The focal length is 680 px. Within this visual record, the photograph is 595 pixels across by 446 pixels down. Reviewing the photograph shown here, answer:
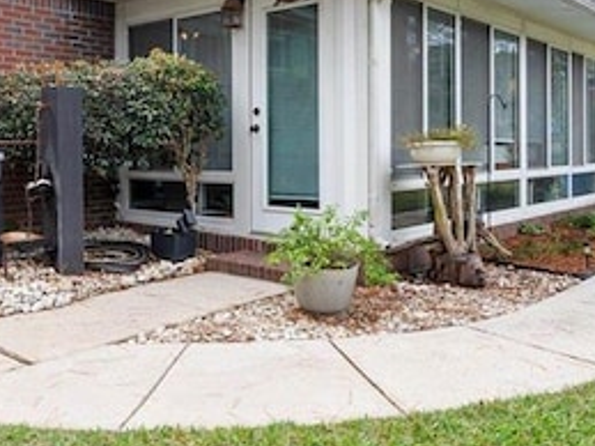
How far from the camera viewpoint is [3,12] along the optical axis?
6.01 meters

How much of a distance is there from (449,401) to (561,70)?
6.92m

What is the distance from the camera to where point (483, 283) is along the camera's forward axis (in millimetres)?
5620

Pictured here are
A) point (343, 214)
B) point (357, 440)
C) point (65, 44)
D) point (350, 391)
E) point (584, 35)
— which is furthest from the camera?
point (584, 35)

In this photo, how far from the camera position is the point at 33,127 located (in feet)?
18.9

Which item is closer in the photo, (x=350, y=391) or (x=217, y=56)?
(x=350, y=391)

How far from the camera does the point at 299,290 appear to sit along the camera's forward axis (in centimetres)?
441

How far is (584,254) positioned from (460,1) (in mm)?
2604

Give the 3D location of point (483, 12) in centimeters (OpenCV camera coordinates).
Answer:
(186, -215, 690)

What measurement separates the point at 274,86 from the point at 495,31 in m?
2.75

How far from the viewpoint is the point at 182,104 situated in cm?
563

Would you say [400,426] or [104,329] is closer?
[400,426]

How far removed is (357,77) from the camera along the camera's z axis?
537 cm

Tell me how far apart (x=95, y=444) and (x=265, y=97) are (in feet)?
12.9

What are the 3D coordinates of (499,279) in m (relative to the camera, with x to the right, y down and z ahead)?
(1.66, 0.44, 5.90)

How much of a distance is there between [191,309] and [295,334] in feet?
2.63

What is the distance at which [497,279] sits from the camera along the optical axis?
5.90m

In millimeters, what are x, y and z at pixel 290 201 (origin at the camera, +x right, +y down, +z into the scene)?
(-76, -206, 5856)

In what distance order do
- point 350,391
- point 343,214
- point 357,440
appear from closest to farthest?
point 357,440
point 350,391
point 343,214

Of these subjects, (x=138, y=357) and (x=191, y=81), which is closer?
(x=138, y=357)

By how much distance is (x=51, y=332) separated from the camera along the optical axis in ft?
12.9

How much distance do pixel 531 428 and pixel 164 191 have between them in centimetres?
464

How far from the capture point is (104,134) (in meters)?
5.56
